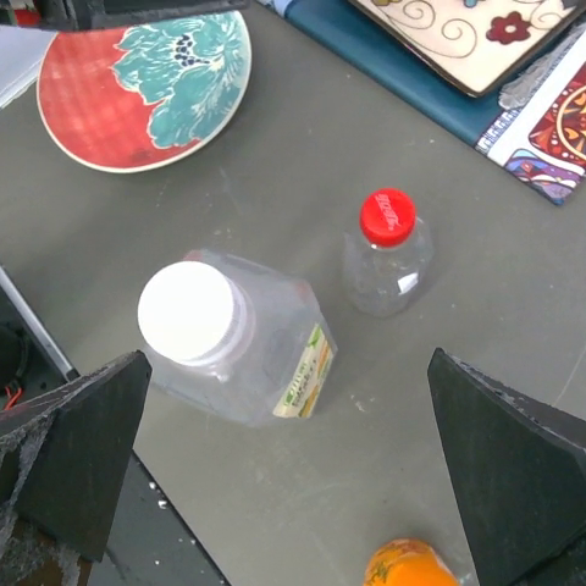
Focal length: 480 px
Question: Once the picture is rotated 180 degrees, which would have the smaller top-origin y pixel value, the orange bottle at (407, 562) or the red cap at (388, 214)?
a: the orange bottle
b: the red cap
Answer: a

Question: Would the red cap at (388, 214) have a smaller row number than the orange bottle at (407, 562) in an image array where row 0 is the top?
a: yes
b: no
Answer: a

